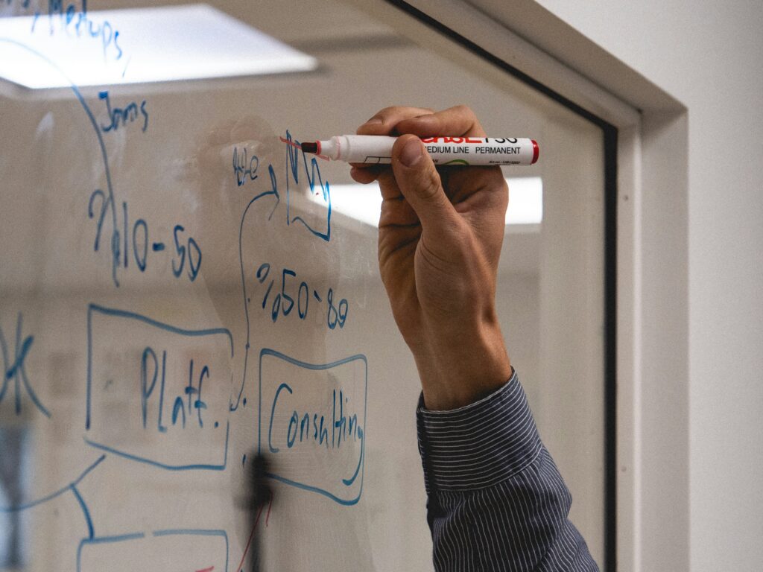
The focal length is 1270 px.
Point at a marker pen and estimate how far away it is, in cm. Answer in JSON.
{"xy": [434, 149], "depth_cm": 69.7}
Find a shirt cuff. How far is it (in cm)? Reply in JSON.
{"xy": [478, 441], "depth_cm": 73.6}
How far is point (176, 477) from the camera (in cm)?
64.6
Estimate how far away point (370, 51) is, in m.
0.78
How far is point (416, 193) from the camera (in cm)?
67.9
